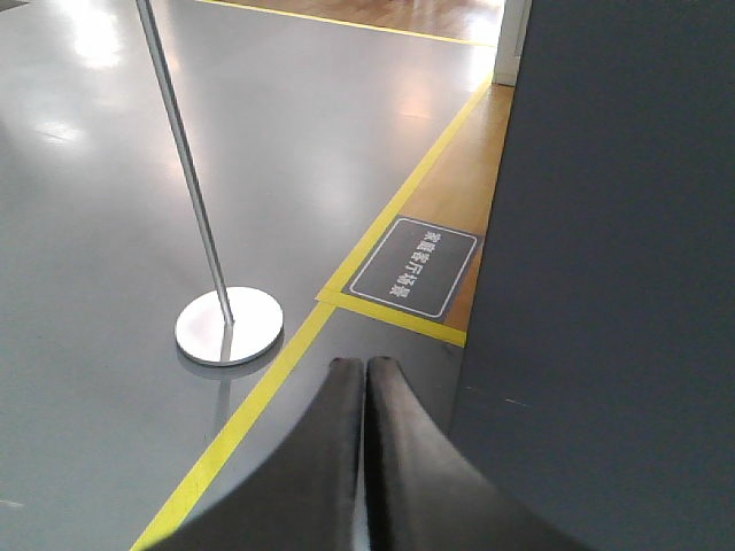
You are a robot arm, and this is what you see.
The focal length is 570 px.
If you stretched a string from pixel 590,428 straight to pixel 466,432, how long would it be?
approximately 158 mm

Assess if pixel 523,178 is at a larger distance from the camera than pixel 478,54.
nope

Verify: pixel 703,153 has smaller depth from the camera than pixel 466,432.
yep

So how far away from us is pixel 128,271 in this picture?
approximately 1794 mm

